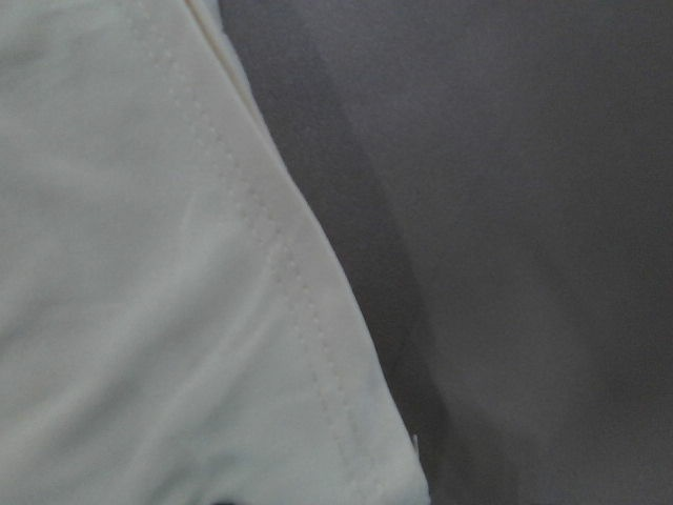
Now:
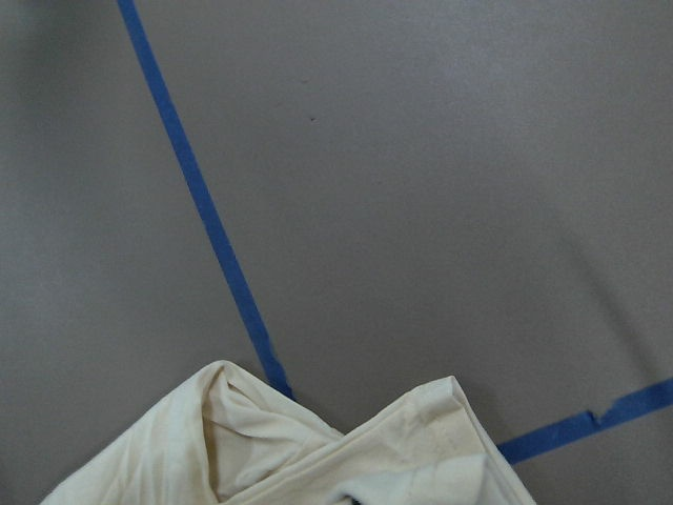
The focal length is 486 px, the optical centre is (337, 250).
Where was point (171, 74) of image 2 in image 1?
out of view
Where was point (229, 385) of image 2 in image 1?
out of view
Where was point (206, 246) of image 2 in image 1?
out of view
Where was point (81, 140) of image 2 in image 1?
out of view
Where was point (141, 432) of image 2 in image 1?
out of view
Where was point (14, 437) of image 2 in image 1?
out of view
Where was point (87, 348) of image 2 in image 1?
out of view
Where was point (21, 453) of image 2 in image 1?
out of view
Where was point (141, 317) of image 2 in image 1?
out of view
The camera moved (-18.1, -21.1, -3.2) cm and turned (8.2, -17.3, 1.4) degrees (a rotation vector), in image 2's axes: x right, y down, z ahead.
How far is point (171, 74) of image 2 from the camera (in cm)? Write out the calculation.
Same point in image 1: out of view, so can't triangulate
Estimated depth: about 28.3 cm
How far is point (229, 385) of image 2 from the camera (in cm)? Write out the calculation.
Same point in image 1: out of view, so can't triangulate
Estimated depth: about 24.2 cm
